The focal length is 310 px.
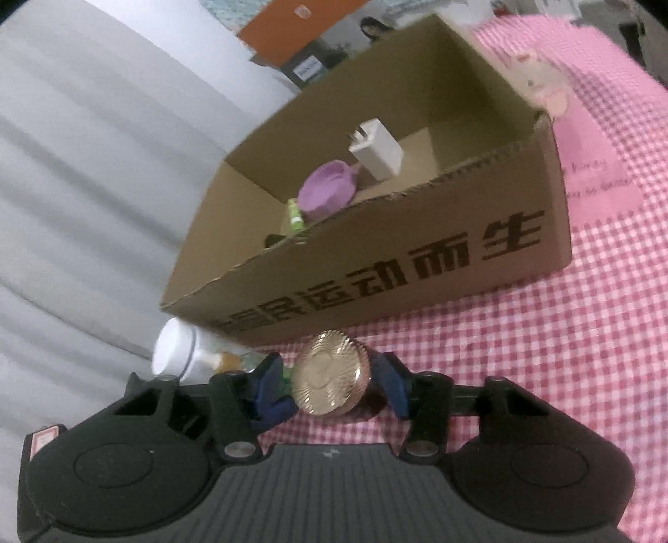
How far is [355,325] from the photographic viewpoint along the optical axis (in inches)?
9.43

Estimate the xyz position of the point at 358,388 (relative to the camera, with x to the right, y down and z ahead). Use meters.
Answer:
(0.012, 0.052, 0.150)

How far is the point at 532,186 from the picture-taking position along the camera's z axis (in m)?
0.102

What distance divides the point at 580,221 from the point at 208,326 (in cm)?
30.9

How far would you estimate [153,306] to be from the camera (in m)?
1.031

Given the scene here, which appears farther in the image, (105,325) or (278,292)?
(105,325)

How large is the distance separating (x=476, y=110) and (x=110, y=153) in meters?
1.258

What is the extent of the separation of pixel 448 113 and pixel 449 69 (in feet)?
0.171

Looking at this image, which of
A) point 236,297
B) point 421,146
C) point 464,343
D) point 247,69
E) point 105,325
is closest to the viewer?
point 464,343

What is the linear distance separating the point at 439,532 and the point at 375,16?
1.129 metres

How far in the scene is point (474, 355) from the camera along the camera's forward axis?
17.1 cm

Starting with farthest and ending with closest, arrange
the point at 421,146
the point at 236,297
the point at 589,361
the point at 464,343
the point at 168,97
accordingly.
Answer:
1. the point at 168,97
2. the point at 421,146
3. the point at 236,297
4. the point at 464,343
5. the point at 589,361

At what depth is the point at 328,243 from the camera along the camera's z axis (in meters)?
0.148

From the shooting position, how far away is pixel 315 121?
0.303 m

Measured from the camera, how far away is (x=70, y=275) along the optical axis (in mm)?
787

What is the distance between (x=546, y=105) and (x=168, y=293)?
1.268 feet

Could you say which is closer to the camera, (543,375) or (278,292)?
(543,375)

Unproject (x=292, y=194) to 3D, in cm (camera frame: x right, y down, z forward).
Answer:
(-5.6, -11.7, 39.7)

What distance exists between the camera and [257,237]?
1.195 ft

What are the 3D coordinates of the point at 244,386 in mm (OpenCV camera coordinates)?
(-30, 34, 97)

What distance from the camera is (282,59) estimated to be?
846 mm

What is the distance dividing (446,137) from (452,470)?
295 mm

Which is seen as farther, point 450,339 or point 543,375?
point 450,339
